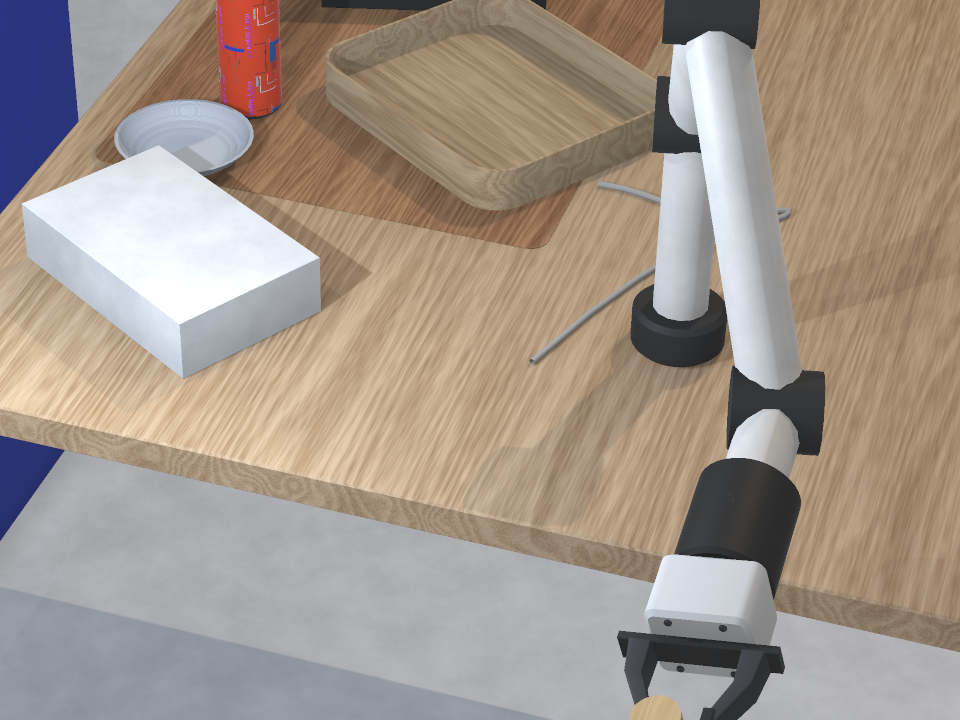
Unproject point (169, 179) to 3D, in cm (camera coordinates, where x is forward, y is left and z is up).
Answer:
(197.2, 24.4, 14.2)

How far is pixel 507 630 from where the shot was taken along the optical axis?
2755 millimetres

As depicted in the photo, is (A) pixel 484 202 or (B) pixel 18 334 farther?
(A) pixel 484 202

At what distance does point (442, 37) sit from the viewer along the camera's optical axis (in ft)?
7.367

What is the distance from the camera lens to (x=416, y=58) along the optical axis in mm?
2221

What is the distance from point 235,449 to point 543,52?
23.70 inches

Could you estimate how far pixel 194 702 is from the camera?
2658mm

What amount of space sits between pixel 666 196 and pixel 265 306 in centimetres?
31.2

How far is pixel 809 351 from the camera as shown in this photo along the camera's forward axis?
189.7cm

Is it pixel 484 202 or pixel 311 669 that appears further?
pixel 311 669

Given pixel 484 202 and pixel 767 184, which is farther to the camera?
pixel 484 202

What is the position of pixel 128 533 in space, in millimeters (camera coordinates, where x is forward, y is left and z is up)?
(2870, 401, -198)

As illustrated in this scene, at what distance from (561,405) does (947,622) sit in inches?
13.15

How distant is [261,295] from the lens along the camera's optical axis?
186.9cm

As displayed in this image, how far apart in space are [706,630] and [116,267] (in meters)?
0.606

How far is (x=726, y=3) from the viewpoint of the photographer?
1.567m

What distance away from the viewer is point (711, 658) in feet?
4.911
